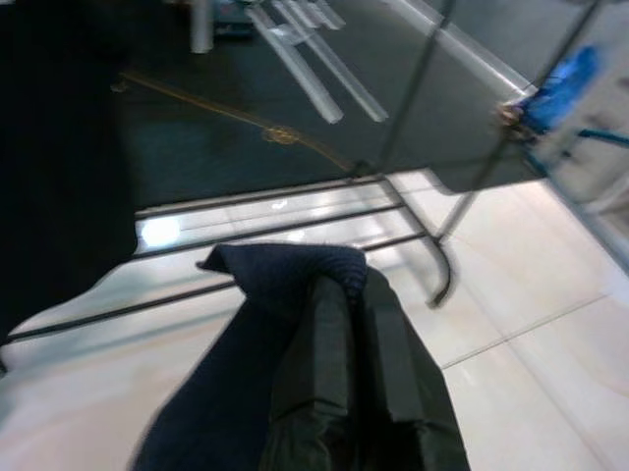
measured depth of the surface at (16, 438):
65.3 centimeters
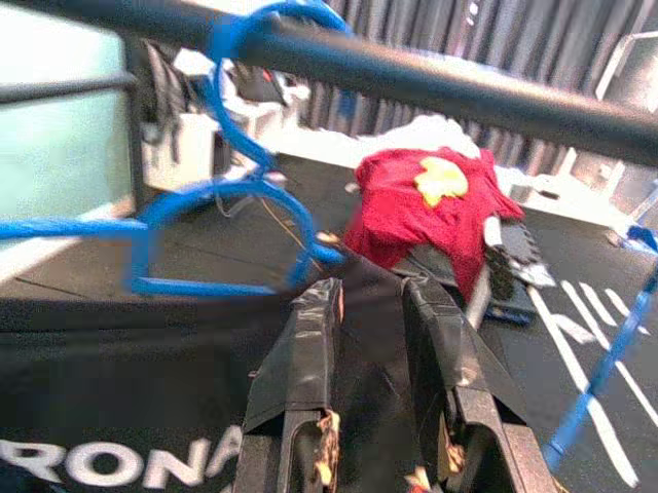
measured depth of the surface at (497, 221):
123.1 centimeters
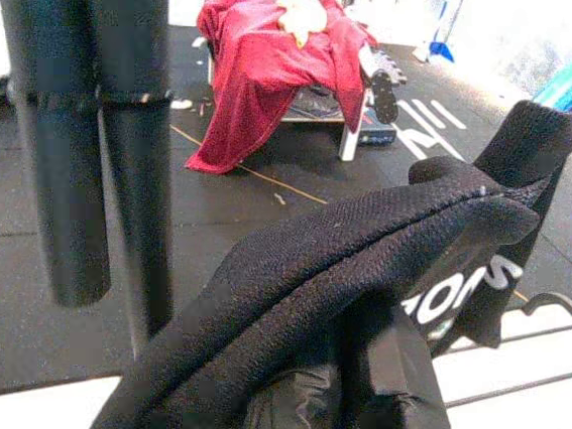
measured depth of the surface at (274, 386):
6.2 centimeters
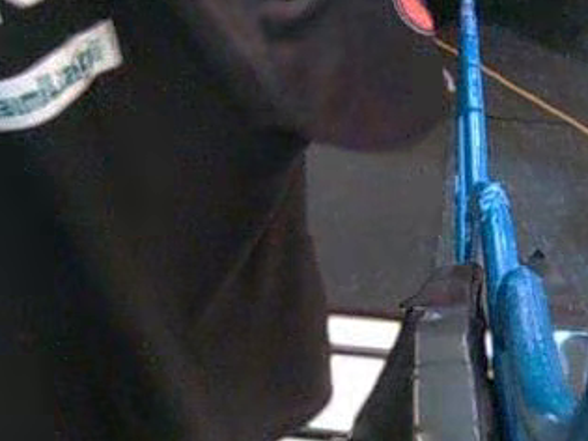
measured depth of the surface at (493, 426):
7.1 centimeters
